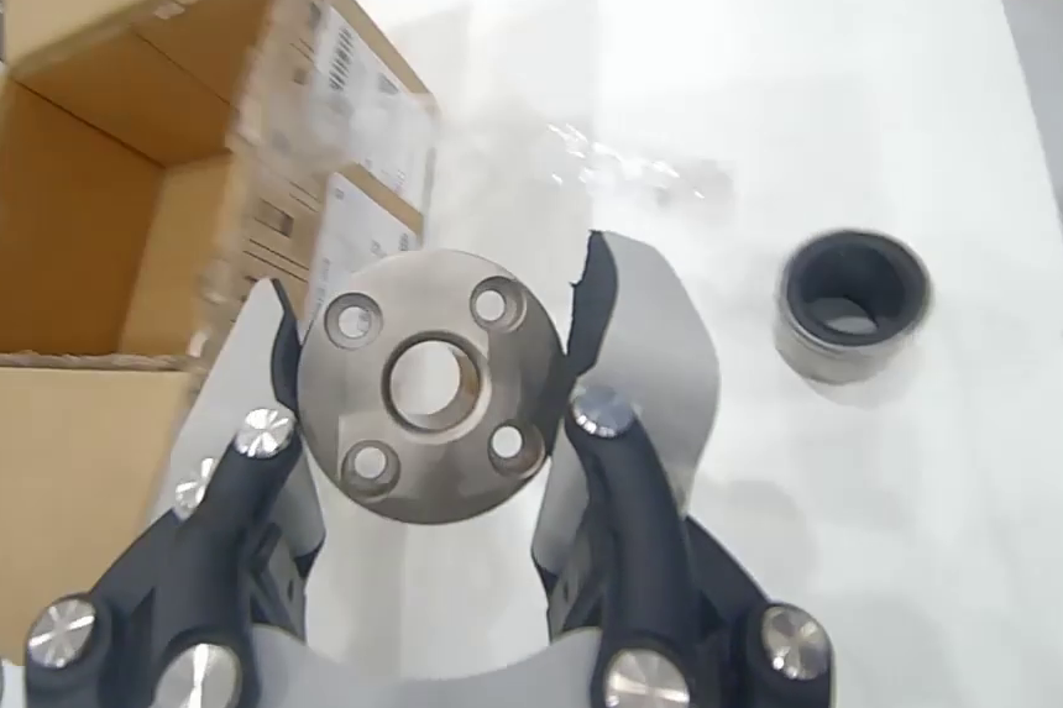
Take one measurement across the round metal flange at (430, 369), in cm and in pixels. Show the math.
Actual span ≈ 5.2 cm
Opposite edges: (423, 252), (440, 521)
Span in the image = √((440 - 423)² + (521 - 252)²) = 270 px
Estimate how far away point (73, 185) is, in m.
0.487
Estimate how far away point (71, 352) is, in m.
0.481
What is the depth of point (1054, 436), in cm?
22.7
